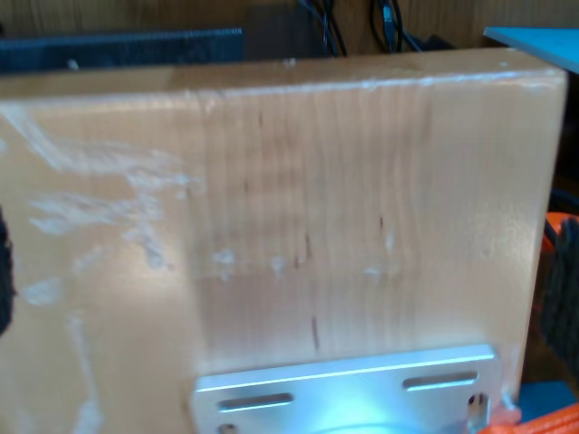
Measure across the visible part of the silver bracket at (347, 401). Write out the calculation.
True size ≈ 12.6 cm
Opposite edges: (193, 419), (497, 385)
Apparent size = √((497 - 193)² + (419 - 385)²) = 306 px
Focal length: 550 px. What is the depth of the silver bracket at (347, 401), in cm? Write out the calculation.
Depth = focal length · true size / apparent size = 550 · 12.6 / 306 = 22.6 cm
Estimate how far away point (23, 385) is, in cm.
22.2
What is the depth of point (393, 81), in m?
0.175
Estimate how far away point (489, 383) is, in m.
0.229
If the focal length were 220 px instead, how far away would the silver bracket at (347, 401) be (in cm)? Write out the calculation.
Depth = focal length · true size / apparent size = 220 · 12.6 / 306 = 9.1 cm
